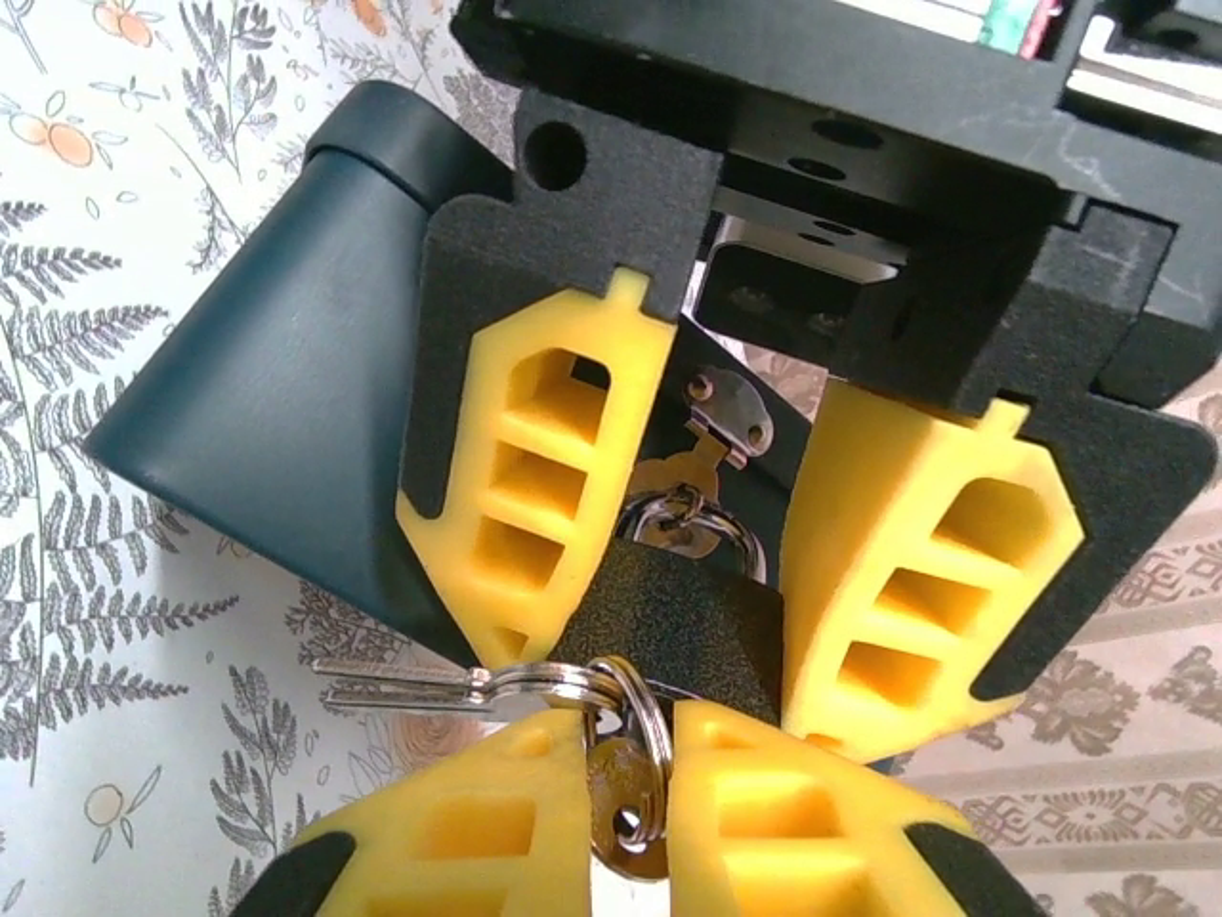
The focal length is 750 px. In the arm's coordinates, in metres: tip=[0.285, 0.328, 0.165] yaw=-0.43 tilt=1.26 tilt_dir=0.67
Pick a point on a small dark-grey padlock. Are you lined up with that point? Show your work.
Small dark-grey padlock: at (673, 595)
Spot straight below the gripper: (83, 837)
Error right in the image ~ 0.002 m
Error up in the image ~ 0.018 m
Image right, in the arm's axes = (cos(yaw), sin(yaw)) = (cos(-0.43), sin(-0.43)) = (0.909, -0.417)
Image up, in the arm's axes = (-sin(yaw), cos(yaw)) = (0.417, 0.909)
Move = error right * image right + error up * image up = 0.002 * (0.909, -0.417) + 0.018 * (0.417, 0.909) = (0.009, 0.016) m
Goal = tip + move = (0.285, 0.328) + (0.009, 0.016) = (0.294, 0.344) m
Length of the move = sqrt(0.009**2 + 0.016**2) = 0.018 m
Lined up (within 0.02 m)? 0.018 < 0.02, so yes
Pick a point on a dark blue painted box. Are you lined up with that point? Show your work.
Dark blue painted box: at (287, 383)
Spot straight below the gripper: (83, 837)
Error right in the image ~ -0.041 m (as if seen from straight overhead; perspective puts the point's pixel right of the landing spot)
Error up in the image ~ 0.045 m
Image right, in the arm's axes = (cos(yaw), sin(yaw)) = (cos(-0.43), sin(-0.43)) = (0.909, -0.417)
Image up, in the arm's axes = (-sin(yaw), cos(yaw)) = (0.417, 0.909)
Move = error right * image right + error up * image up = -0.041 * (0.909, -0.417) + 0.045 * (0.417, 0.909) = (-0.019, 0.058) m
Goal = tip + move = (0.285, 0.328) + (-0.019, 0.058) = (0.266, 0.386) m
Length of the move = sqrt((-0.019)**2 + 0.058**2) = 0.061 m
Lined up (within 0.02 m)? 0.061 >= 0.02, so no
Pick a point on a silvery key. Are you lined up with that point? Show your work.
Silvery key: at (629, 820)
Spot straight below the gripper: (83, 837)
Error right in the image ~ -0.007 m (as if seen from straight overhead; perspective puts the point's pixel right of the landing spot)
Error up in the image ~ -0.010 m (as if seen from straight overhead; perspective puts the point's pixel above the landing spot)
Image right, in the arm's axes = (cos(yaw), sin(yaw)) = (cos(-0.43), sin(-0.43)) = (0.909, -0.417)
Image up, in the arm's axes = (-sin(yaw), cos(yaw)) = (0.417, 0.909)
Move = error right * image right + error up * image up = -0.007 * (0.909, -0.417) + (-0.010) * (0.417, 0.909) = (-0.011, -0.006) m
Goal = tip + move = (0.285, 0.328) + (-0.011, -0.006) = (0.274, 0.322) m
Length of the move = sqrt((-0.011)**2 + (-0.006)**2) = 0.013 m
Lined up (within 0.02 m)? 0.013 < 0.02, so yes
